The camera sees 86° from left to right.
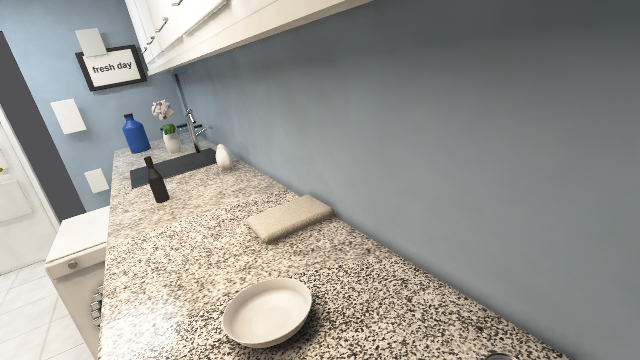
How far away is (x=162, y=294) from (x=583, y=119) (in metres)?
1.112

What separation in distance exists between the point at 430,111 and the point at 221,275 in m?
0.790

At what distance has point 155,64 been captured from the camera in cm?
285.3

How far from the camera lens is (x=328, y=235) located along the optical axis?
1199 millimetres

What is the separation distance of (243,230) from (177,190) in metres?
0.819

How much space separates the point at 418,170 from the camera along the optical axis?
835 mm

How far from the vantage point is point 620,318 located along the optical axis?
0.540m

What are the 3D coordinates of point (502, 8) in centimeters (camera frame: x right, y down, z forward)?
(28.9, -27.2, 54.3)

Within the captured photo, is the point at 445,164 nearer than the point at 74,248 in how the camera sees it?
Yes

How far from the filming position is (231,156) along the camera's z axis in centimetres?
248.7

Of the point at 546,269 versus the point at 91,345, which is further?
the point at 91,345

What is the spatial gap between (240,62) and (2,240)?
337.5 centimetres

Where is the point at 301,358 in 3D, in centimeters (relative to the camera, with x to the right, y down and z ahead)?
(-4.0, 38.4, 73.7)

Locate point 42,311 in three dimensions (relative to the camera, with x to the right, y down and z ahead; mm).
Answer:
(-2192, 1039, 2706)

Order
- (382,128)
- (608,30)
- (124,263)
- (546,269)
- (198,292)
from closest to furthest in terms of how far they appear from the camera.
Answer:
(608,30), (546,269), (382,128), (198,292), (124,263)

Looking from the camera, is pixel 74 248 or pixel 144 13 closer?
pixel 74 248

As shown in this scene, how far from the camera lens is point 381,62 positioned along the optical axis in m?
0.825

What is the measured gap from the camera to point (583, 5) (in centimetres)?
45.2

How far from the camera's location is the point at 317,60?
1075 millimetres

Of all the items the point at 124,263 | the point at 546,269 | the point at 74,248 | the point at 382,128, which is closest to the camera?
the point at 546,269

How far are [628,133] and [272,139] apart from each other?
4.546 feet

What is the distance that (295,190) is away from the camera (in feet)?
5.339

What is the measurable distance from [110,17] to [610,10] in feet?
13.713
